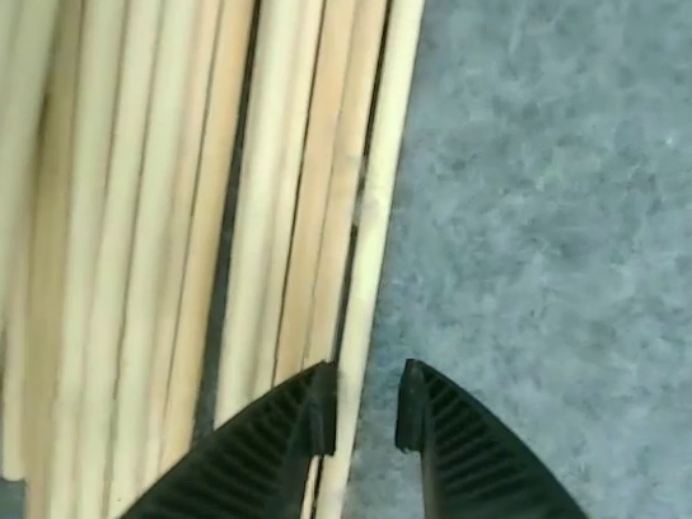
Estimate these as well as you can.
**Need depth of the outermost chopstick located at (x=372, y=215) from the camera. Give it in cm.**
about 12.4 cm

**What's the straight distance from the outermost chopstick located at (x=372, y=215) over to pixel (x=52, y=363)? Give it in cm.**
about 7.7 cm

**distance camera pixel (x=99, y=382)
Give it in cm.**
about 12.9 cm

**Check whether the distance from the camera to pixel (x=52, y=363) exceeds 27 cm. Answer yes or no.**
no

